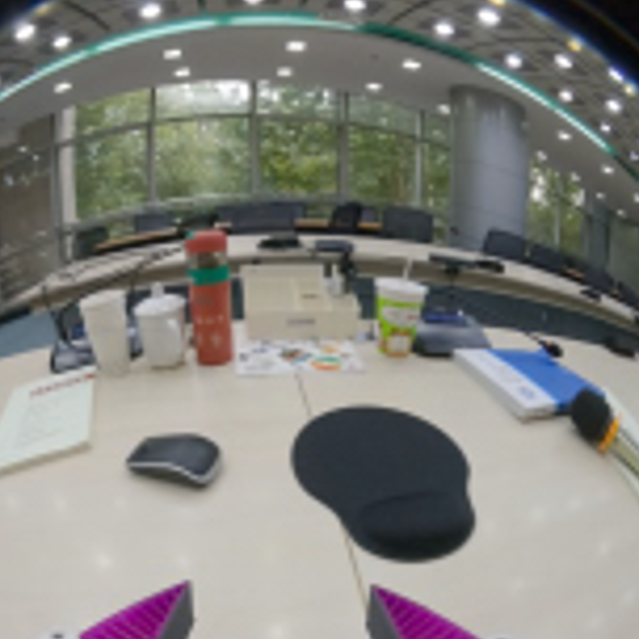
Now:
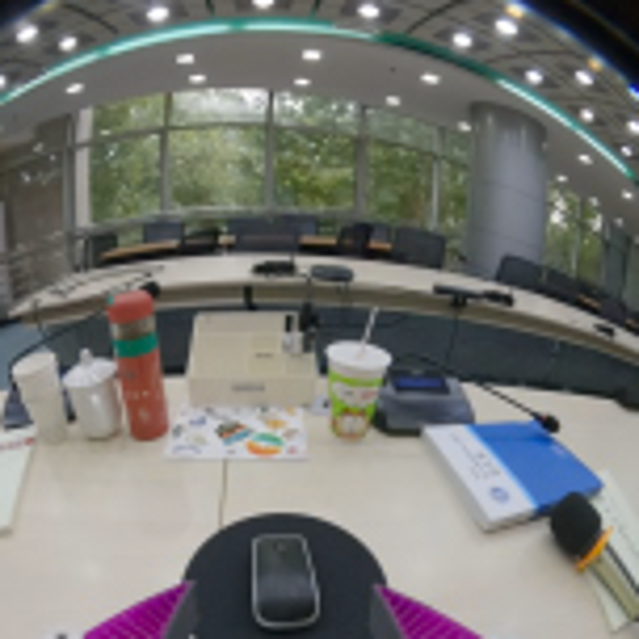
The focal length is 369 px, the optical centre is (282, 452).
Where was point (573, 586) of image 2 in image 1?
[599, 463]
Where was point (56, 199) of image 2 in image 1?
[43, 198]
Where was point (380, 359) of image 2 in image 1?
[418, 289]
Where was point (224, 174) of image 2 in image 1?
[203, 167]
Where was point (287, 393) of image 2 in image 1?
[335, 325]
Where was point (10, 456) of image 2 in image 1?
[70, 390]
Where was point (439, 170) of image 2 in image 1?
[421, 151]
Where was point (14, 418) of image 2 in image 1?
[67, 361]
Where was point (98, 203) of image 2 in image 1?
[80, 202]
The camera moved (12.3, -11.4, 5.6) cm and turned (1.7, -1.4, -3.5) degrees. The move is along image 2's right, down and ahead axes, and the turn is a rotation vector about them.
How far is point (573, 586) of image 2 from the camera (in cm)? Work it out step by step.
In image 1: (599, 463)
Lens distortion: too large to triangulate
Depth by eye ≈ 33.2 cm
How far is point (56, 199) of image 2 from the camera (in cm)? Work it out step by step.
In image 1: (43, 198)
Lens distortion: too large to triangulate
Depth by eye ≈ 341.8 cm
